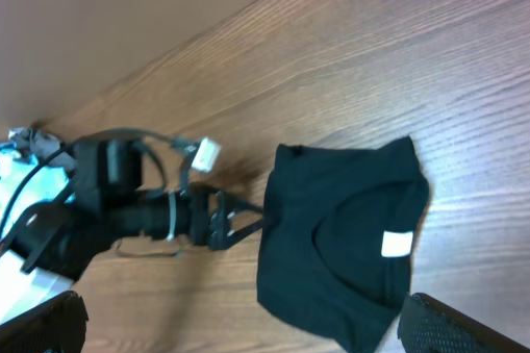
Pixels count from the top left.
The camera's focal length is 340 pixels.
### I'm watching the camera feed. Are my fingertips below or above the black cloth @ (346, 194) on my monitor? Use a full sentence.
The fingertips appear below the black cloth @ (346, 194) in the frame.

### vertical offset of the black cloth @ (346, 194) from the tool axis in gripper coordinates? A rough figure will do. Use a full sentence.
For the arm to point straight at the black cloth @ (346, 194), its up/down shift in the gripper frame is 5 in down.

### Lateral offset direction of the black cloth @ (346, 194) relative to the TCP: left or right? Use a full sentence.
To center on the black cloth @ (346, 194), the arm must translate right.

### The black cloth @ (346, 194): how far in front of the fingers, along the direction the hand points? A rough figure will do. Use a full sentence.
The along-axis distance from the fingertips to the black cloth @ (346, 194) works out to 13 in.

